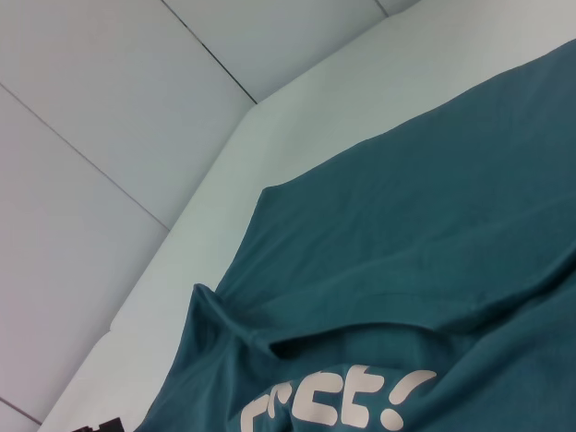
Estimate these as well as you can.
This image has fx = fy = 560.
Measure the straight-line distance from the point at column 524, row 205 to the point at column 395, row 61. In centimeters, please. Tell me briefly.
It's about 45.1 centimeters.

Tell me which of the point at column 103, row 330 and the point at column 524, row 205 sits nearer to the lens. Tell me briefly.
I'd say the point at column 524, row 205.

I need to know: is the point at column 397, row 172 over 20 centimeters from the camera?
yes

